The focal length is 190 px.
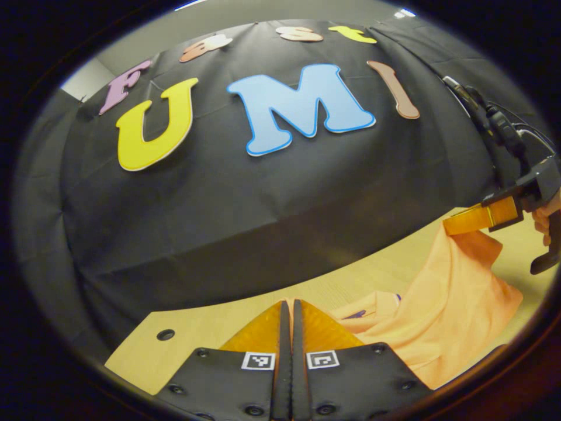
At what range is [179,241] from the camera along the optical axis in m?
0.44

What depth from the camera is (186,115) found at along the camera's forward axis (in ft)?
1.52

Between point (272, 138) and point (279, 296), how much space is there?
1.470 feet

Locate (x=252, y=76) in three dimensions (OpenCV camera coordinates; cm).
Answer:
(-9.5, -48.0, 43.9)

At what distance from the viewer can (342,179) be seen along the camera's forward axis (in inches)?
17.94

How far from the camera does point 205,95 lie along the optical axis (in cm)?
46.4

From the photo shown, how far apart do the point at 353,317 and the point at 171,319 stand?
0.46 m

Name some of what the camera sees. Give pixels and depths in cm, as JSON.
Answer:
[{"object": "table", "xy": [195, 339], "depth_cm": 26.9}]

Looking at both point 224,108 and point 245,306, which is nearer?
point 245,306

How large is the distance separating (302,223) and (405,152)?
40.0 cm

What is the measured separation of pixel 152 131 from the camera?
46.1 centimetres

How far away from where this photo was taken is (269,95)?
0.45 meters

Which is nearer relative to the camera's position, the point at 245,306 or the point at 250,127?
the point at 245,306

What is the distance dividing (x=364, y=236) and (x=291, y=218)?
0.686ft

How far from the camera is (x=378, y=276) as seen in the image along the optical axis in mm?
332

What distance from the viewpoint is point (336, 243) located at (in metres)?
0.46

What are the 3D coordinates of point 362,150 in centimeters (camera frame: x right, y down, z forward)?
(22.0, -18.7, 45.0)
